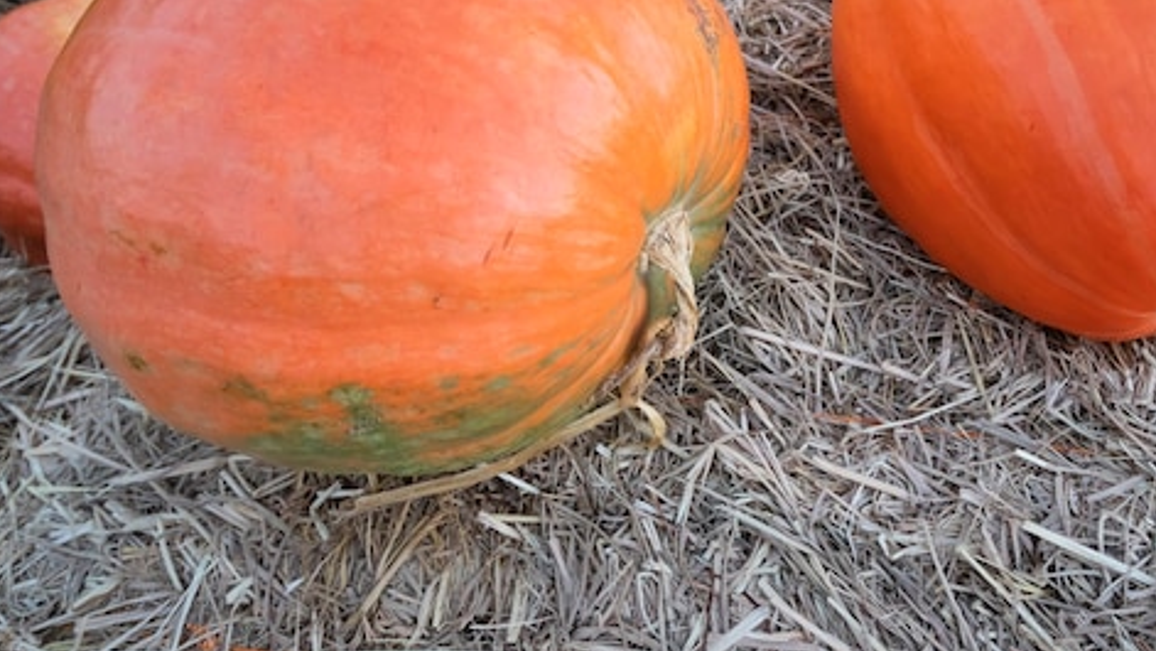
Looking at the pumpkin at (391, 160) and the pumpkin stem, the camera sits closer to the pumpkin.
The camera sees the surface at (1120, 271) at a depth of 89.9 centimetres.
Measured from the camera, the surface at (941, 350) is 103.1 centimetres away.
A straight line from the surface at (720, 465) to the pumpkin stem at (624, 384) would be 11.2 centimetres long.
